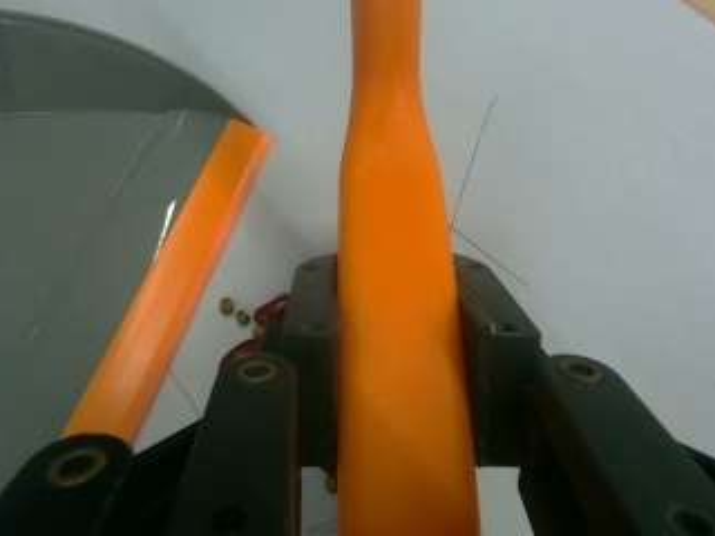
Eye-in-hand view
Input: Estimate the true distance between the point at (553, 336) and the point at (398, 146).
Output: About 4 inches, straight-line.
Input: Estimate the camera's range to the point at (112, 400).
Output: 5 inches from the camera.
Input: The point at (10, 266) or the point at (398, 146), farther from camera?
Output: the point at (10, 266)
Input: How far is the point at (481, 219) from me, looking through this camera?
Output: About 7 inches from the camera.
